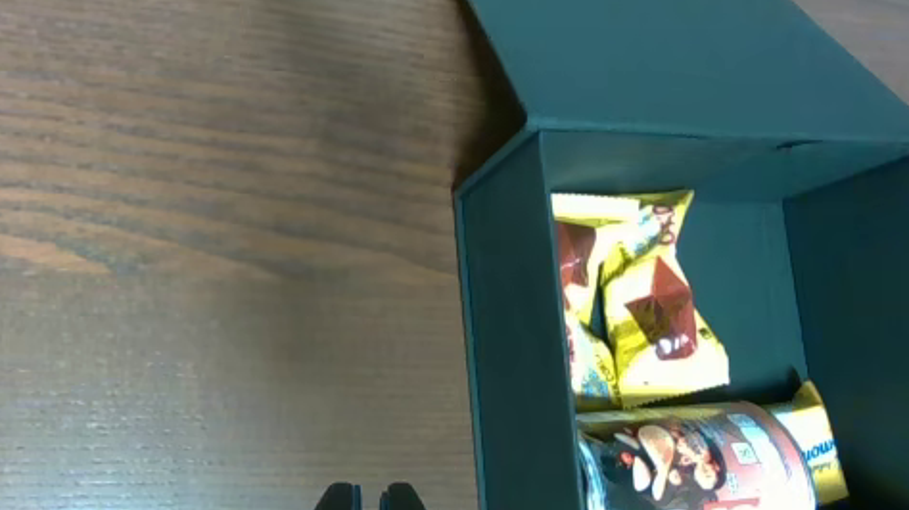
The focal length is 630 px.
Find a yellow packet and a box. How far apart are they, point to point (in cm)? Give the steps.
Yellow packet: at (672, 361), depth ≈ 27.4 cm
Box: at (689, 89), depth ≈ 26.4 cm
Difference in the image plane ≈ 11.7 cm
Depth difference = 27.4 - 26.4 = 1.0 cm
Straight-line distance = √(difference in the image plane² + depth difference²) = √(11.7² + 1.0²) = 11.7 cm
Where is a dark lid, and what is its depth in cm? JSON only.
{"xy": [654, 41], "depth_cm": 28.4}
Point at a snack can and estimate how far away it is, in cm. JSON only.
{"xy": [697, 474], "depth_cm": 23.4}
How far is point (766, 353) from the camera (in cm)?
33.2
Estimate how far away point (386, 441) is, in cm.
28.2
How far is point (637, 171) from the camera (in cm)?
28.2
